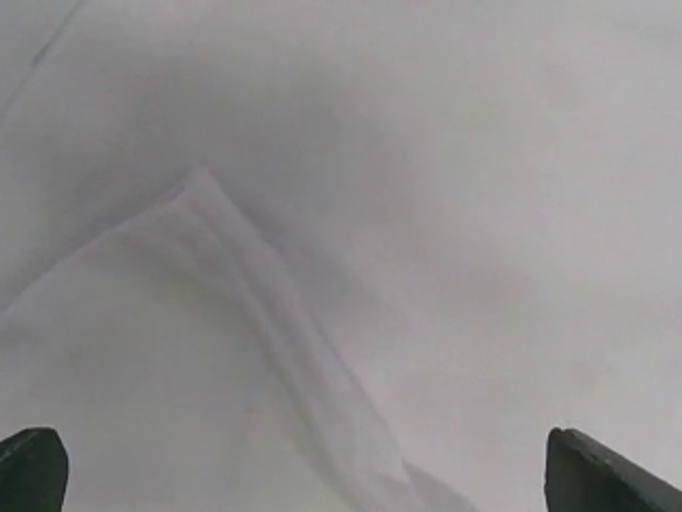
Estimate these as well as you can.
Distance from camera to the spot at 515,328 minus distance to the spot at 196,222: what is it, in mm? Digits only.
27
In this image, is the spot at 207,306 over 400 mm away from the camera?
No.
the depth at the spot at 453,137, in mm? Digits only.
183
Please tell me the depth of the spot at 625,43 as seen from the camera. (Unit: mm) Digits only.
185
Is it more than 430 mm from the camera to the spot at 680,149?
No.
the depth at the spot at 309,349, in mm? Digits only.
192
